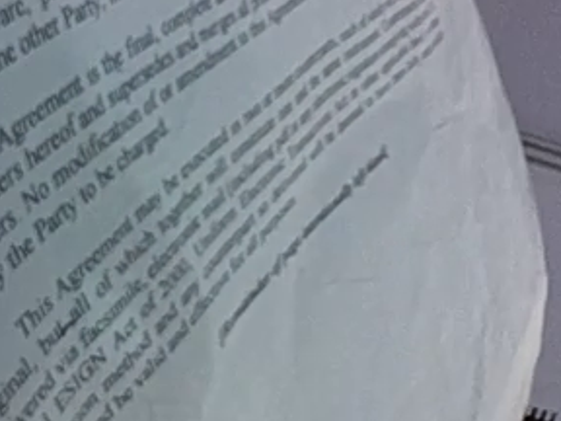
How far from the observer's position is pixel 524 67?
79.9cm

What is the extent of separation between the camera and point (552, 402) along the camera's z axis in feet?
2.750

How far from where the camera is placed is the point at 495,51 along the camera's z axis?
2.599 ft

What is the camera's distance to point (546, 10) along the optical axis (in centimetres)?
68.9

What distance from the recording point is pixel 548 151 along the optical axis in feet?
3.125

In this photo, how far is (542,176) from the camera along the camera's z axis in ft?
3.145

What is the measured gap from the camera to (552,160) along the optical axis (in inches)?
37.62

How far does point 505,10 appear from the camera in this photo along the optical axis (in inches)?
28.08
